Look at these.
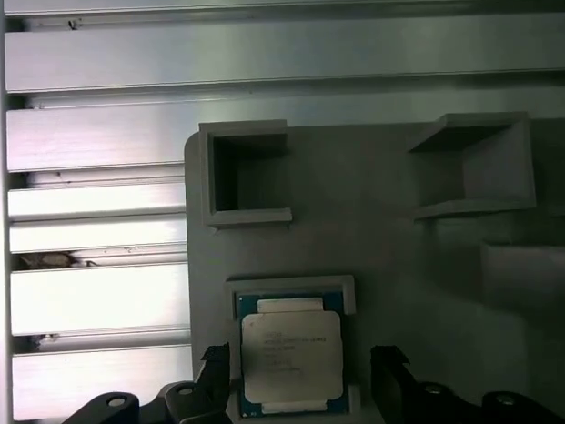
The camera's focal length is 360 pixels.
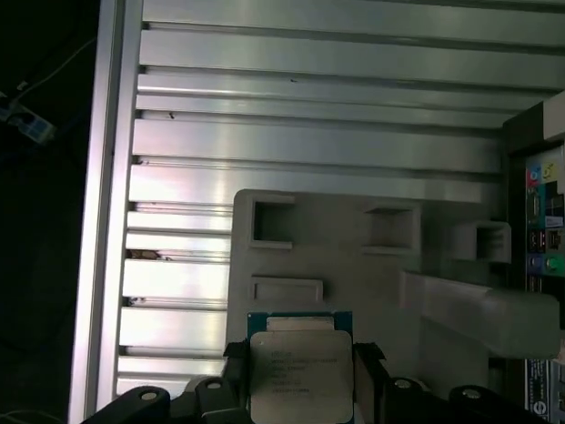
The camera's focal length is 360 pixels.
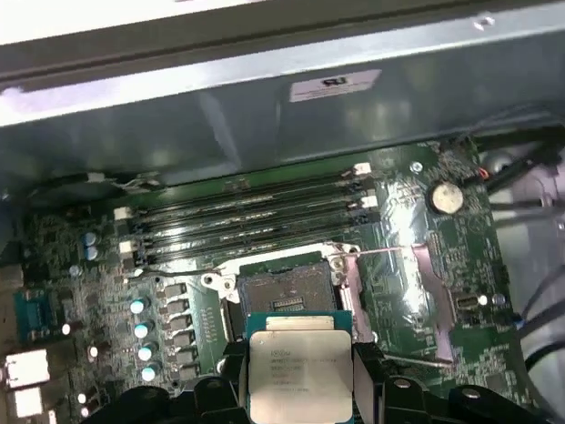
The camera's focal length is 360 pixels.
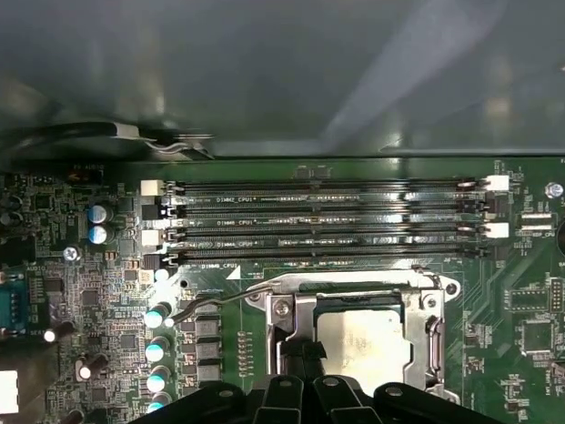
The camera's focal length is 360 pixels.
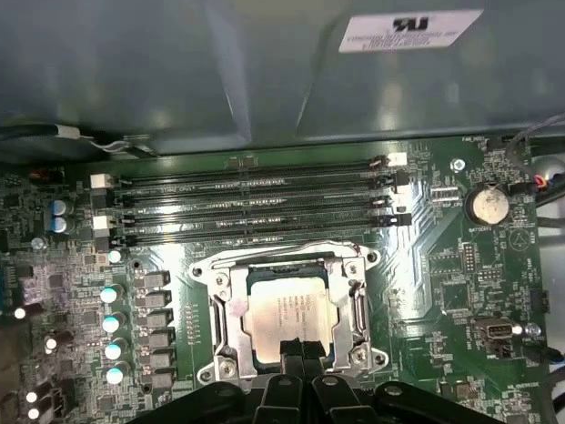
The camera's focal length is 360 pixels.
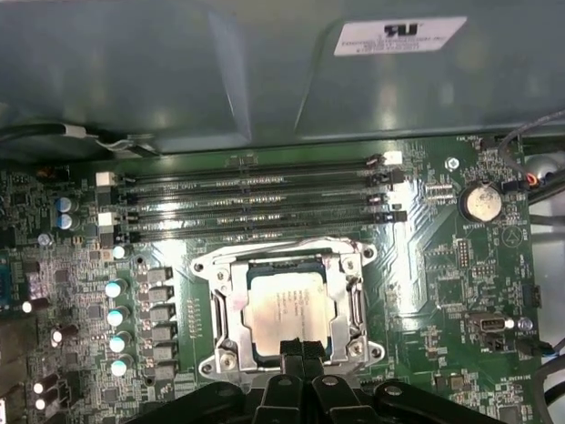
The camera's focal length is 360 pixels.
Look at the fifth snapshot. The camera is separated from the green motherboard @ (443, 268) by 20.0 cm.
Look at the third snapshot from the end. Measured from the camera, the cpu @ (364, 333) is 16.4 cm away.
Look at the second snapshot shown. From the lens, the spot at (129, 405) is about 9.4 cm away.
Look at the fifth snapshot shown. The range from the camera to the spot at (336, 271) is 19.1 cm.
